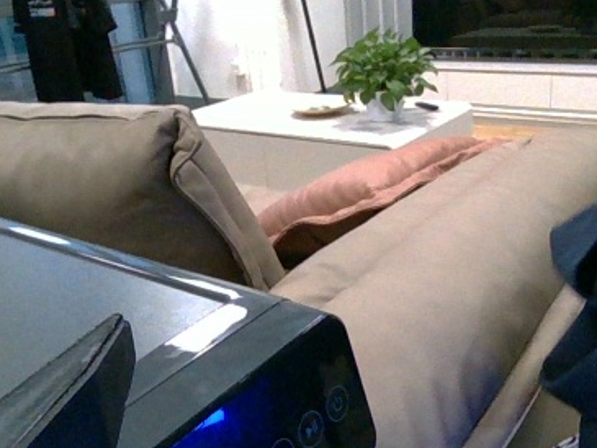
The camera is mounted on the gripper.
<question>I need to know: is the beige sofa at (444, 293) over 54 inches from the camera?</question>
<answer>nope</answer>
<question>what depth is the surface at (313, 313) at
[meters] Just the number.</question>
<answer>0.342</answer>
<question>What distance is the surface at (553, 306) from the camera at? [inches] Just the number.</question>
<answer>29.5</answer>
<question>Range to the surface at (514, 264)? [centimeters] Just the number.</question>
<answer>72.9</answer>
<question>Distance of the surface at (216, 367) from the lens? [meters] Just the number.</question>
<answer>0.303</answer>
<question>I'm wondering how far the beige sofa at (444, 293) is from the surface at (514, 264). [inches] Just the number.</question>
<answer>5.2</answer>
